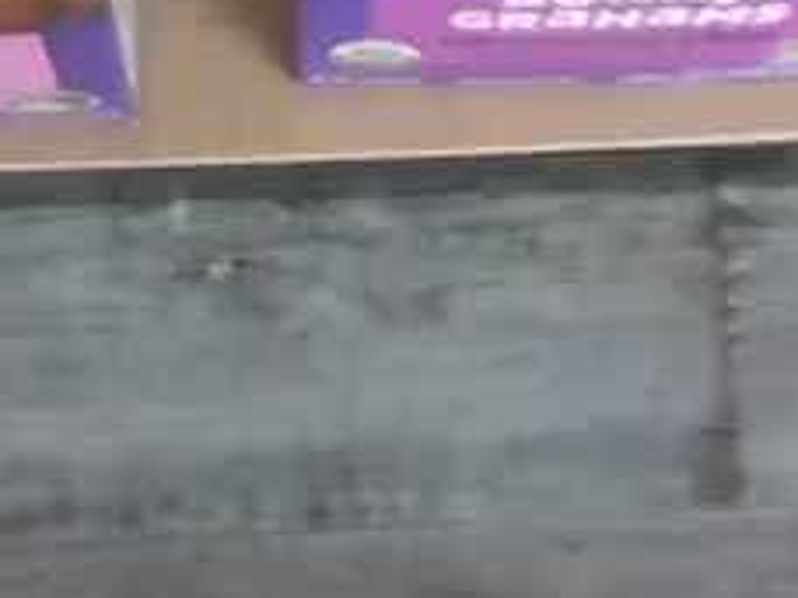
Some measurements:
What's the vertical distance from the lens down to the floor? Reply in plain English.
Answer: The lens's height over the floor is 575 mm.
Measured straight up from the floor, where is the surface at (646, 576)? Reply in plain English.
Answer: Measured up from the floor, the surface at (646, 576) is at 0 mm.
